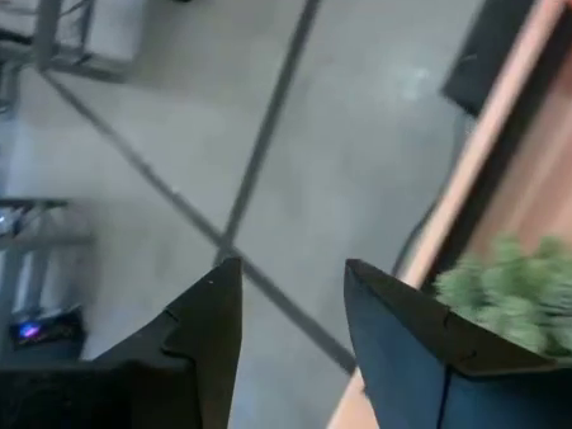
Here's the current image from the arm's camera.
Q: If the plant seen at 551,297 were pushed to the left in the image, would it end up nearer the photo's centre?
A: yes
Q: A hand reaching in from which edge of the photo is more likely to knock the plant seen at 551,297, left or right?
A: right
